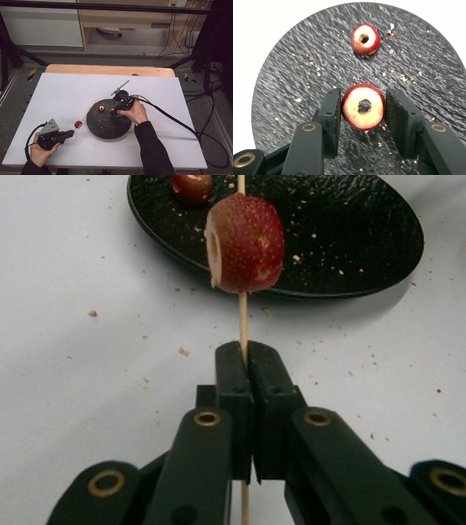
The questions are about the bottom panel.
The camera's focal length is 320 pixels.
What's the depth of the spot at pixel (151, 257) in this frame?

Around 201 mm.

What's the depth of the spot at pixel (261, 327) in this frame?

Around 181 mm.

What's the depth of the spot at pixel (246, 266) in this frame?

Around 81 mm.

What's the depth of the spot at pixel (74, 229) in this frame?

Around 206 mm.

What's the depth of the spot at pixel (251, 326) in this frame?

Around 180 mm.

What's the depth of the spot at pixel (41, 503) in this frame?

Around 112 mm.

